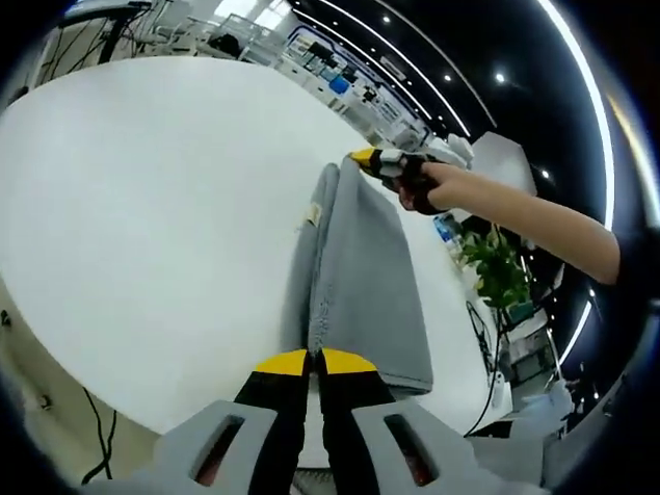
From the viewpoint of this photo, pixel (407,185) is 30.1cm away.
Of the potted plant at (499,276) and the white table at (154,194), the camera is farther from the potted plant.
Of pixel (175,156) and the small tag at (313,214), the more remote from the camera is the small tag at (313,214).
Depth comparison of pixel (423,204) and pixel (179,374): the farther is pixel (423,204).
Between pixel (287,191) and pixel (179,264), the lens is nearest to pixel (179,264).
